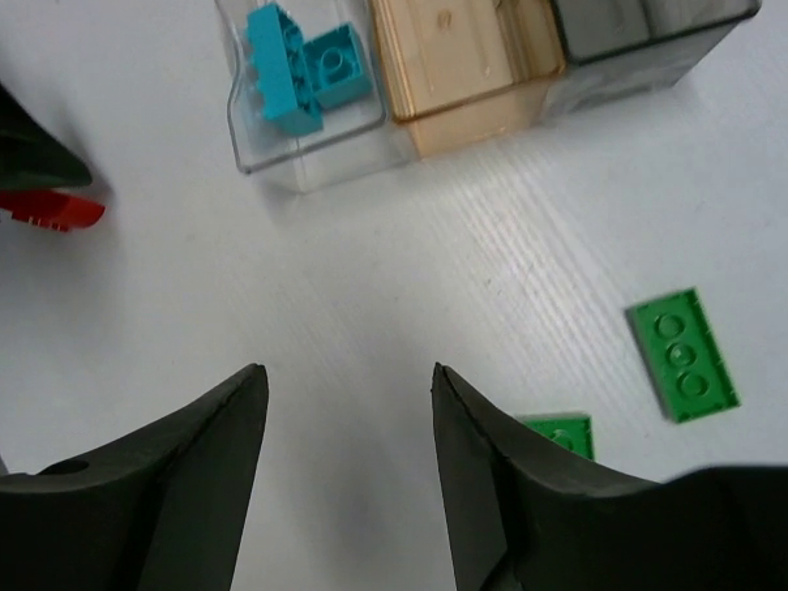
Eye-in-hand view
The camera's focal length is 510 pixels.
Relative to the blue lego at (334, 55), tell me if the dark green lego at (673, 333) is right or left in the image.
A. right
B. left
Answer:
A.
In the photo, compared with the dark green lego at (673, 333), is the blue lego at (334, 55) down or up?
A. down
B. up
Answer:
B.
